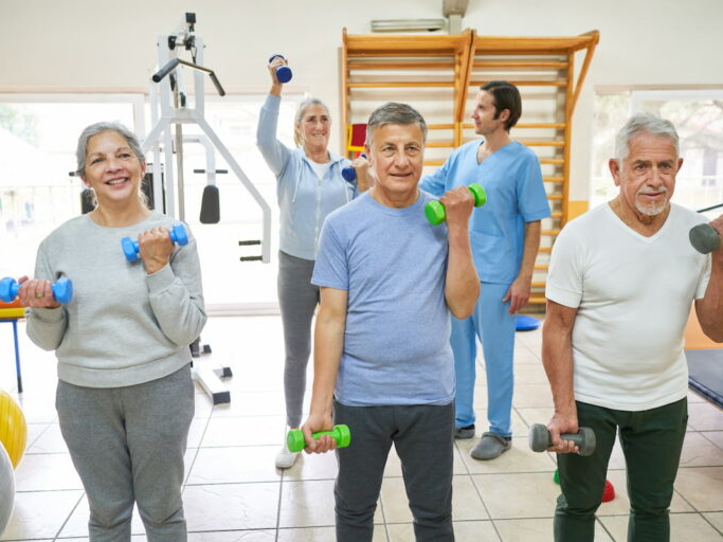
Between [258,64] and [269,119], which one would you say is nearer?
[269,119]

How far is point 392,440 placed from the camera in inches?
62.0

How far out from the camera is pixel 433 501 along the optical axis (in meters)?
1.51

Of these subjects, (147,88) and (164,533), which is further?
(147,88)

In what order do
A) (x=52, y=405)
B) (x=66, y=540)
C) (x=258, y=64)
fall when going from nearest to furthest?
(x=66, y=540) → (x=52, y=405) → (x=258, y=64)

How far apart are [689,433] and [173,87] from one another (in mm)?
2898

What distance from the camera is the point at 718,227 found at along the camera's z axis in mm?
1353

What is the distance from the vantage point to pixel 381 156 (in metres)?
1.46

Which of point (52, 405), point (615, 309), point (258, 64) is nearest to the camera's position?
point (615, 309)

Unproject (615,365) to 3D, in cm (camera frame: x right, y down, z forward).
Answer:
(59, 22, 148)

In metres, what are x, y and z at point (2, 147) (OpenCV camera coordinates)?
(-2.92, -1.00, 5.25)

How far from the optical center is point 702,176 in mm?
5452

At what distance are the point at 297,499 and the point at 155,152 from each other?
1.75 meters

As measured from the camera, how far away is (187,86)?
5012 millimetres

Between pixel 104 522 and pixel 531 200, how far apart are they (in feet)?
6.00

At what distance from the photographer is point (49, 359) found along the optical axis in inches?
164

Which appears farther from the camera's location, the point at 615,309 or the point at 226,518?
the point at 226,518

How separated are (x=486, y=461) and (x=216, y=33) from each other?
3.86 m

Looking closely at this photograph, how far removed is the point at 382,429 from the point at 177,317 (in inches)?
21.2

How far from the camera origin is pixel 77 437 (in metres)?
1.50

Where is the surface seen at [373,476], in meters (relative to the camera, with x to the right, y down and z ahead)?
(0.03, 0.48, 1.51)

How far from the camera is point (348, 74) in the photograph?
5009 millimetres

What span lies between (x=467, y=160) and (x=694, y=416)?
1718 millimetres
